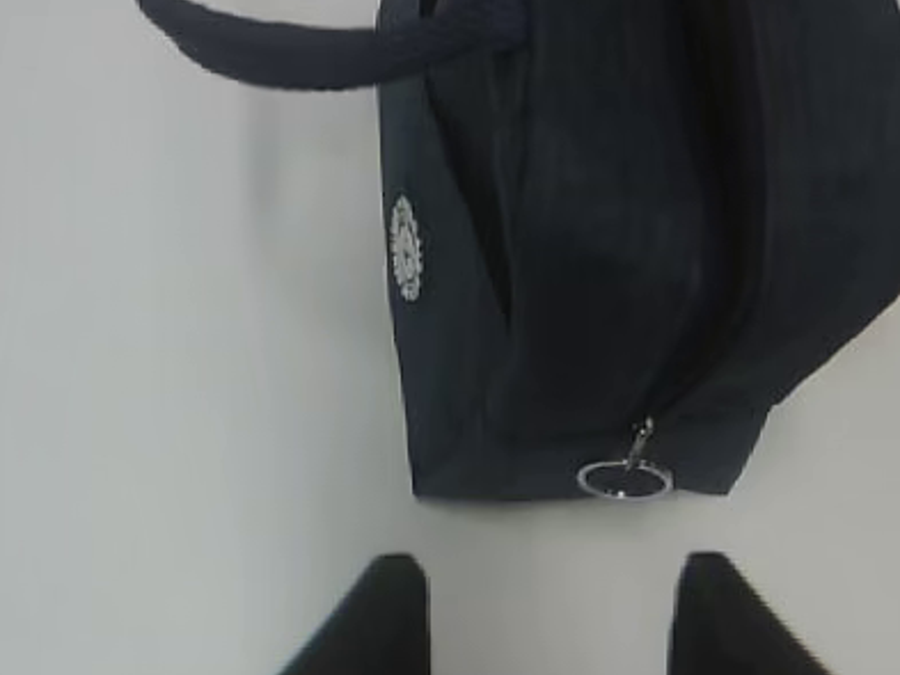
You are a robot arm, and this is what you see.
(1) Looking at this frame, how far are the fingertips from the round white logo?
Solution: 10.9 inches
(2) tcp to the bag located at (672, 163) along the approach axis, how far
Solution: 7.0 inches
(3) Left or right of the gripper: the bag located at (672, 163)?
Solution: right
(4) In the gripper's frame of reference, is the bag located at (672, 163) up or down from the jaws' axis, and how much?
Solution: up by 0.5 inches
